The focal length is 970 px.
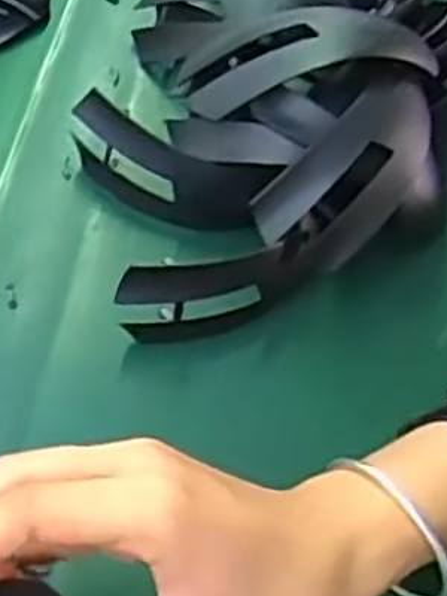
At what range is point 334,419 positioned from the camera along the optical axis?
470 mm

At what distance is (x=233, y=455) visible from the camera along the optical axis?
0.466 metres

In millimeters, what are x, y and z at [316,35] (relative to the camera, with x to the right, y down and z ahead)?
(42, -120, 449)

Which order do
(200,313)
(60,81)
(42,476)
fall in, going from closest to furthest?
(42,476), (200,313), (60,81)

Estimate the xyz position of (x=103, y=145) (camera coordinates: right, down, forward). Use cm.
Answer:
(-6.0, -7.7, 48.1)

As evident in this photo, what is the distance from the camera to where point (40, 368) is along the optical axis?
46.1 centimetres

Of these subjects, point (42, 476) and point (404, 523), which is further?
point (404, 523)

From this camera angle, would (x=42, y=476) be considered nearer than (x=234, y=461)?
Yes

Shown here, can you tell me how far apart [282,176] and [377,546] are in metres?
0.177

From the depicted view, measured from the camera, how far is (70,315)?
477 mm

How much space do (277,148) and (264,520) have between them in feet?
0.647

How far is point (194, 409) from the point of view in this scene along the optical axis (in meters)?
0.461

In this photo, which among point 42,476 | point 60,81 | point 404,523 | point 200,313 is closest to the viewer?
point 42,476

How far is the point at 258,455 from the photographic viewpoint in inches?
18.38

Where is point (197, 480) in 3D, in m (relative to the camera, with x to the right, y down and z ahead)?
(-0.009, 0.057, 0.306)

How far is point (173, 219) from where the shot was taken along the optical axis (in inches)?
19.32

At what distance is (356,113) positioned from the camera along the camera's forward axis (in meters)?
0.449

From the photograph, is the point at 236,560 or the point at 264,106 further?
the point at 264,106

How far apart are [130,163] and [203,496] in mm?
219

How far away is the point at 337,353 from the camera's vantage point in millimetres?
468

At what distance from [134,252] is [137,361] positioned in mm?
64

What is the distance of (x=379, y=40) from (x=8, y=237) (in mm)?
202

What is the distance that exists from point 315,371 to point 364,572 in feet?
0.482
